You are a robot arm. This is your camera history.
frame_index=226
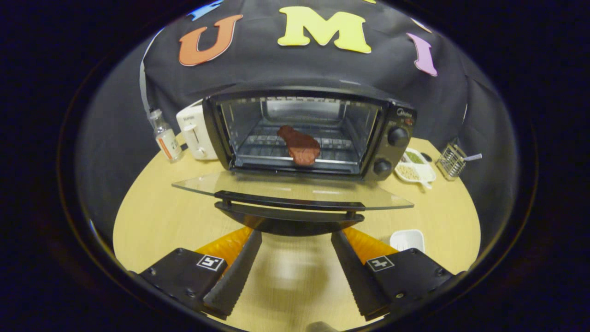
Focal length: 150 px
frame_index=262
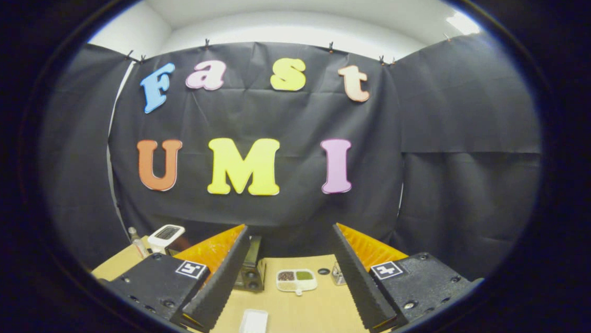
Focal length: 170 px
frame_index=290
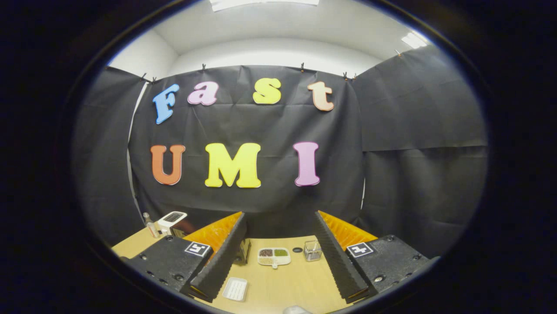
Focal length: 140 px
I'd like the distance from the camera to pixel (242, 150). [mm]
844

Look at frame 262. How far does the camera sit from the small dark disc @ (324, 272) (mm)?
595

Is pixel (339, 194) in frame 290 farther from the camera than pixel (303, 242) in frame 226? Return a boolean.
True

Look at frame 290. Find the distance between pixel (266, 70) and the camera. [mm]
849

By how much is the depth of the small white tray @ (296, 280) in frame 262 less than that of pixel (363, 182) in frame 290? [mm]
369

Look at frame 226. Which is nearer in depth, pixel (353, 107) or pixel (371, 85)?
pixel (353, 107)

